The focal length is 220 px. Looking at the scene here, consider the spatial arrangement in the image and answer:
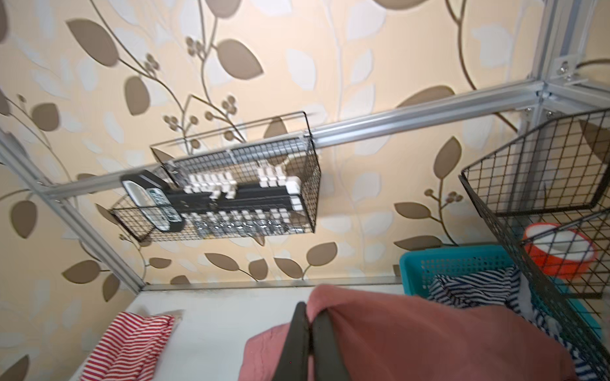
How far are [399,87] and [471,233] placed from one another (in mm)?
361

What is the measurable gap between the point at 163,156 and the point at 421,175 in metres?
0.595

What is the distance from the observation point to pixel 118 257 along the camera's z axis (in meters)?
0.822

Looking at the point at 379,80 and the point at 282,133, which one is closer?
the point at 379,80

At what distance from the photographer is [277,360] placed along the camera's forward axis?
31.1 cm

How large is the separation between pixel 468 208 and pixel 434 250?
11.4 centimetres

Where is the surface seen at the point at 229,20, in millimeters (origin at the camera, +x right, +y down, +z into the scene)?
(-127, -268, 370)

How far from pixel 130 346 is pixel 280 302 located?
44.6 cm

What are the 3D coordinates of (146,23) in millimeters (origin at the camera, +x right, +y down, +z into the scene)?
(-284, -280, 396)

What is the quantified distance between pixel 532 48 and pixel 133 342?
1.085m

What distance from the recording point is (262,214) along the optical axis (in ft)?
1.171

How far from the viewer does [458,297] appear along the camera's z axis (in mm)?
453

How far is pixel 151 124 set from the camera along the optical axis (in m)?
0.503

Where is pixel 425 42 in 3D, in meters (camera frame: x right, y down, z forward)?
(0.188, -0.216, 0.338)

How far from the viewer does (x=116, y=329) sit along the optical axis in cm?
66.5

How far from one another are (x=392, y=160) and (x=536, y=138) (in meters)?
0.223

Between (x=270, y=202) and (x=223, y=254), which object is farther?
(x=223, y=254)

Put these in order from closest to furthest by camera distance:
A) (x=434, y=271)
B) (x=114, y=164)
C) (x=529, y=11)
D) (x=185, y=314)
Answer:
1. (x=529, y=11)
2. (x=434, y=271)
3. (x=114, y=164)
4. (x=185, y=314)

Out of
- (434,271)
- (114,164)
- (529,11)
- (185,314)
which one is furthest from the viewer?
(185,314)

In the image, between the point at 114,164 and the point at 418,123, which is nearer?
the point at 418,123

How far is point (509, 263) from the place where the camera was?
0.456 meters

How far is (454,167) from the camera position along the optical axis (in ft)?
1.422

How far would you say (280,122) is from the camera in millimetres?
446
